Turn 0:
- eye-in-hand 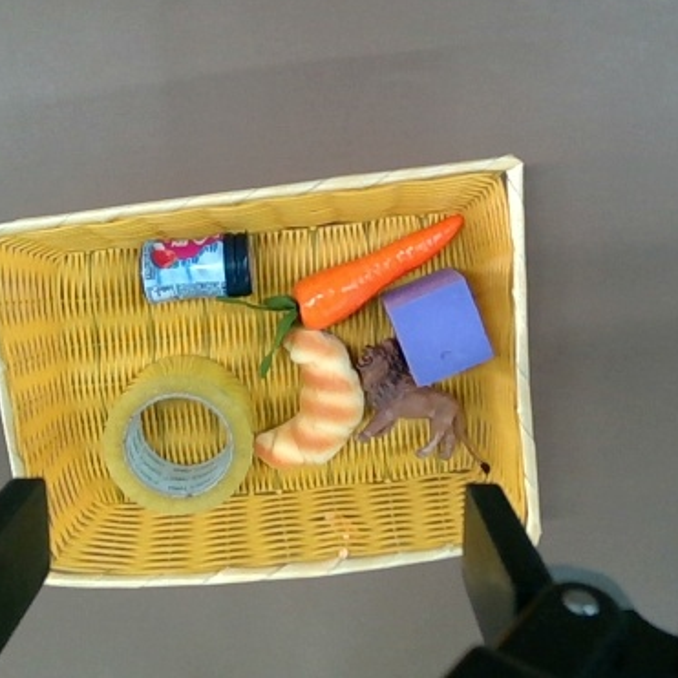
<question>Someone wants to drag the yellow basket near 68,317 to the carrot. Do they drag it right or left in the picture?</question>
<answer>right</answer>
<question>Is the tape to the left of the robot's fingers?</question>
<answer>Yes</answer>
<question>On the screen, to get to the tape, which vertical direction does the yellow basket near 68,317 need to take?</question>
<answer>down</answer>
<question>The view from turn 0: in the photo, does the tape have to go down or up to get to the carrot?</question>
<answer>up</answer>
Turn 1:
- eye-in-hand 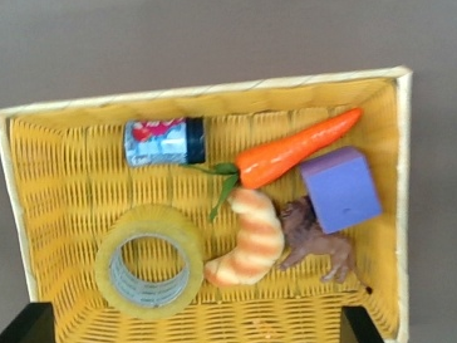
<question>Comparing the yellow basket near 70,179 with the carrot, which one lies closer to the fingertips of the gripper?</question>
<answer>carrot</answer>
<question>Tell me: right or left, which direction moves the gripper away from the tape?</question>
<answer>right</answer>
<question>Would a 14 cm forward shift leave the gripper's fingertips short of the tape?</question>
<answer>Yes</answer>
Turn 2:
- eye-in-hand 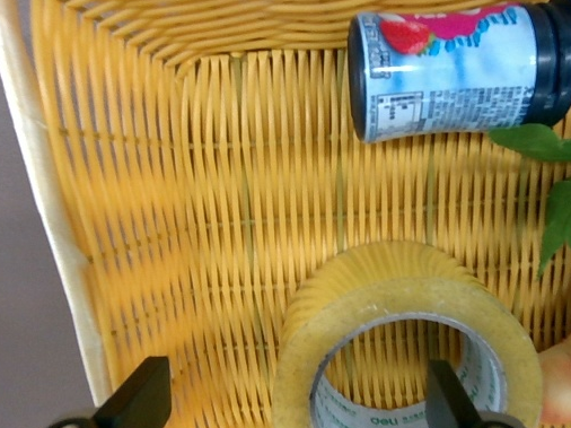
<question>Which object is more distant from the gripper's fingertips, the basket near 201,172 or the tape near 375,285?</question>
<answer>basket</answer>
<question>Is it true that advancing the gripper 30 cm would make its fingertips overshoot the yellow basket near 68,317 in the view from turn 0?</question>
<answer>No</answer>
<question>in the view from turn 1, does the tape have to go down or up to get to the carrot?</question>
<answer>up</answer>
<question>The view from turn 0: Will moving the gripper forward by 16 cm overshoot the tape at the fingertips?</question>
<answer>No</answer>
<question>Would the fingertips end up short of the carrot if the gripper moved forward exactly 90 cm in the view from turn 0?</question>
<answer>No</answer>
